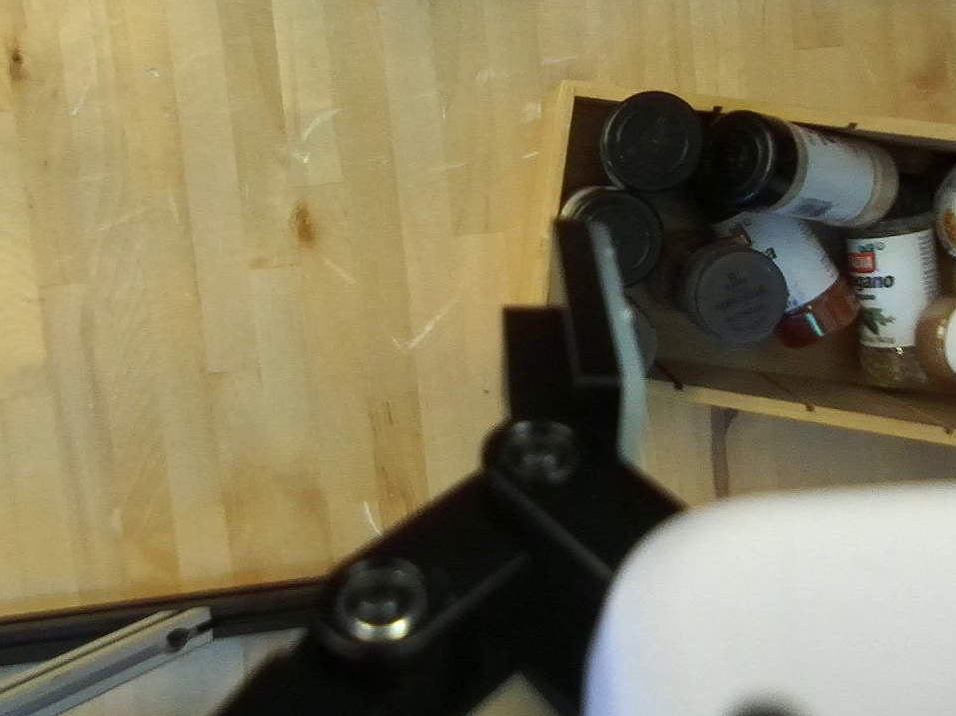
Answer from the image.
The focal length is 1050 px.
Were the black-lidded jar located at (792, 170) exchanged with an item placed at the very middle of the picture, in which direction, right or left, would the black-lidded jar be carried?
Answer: Left
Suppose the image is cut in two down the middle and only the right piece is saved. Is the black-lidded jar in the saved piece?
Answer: Yes
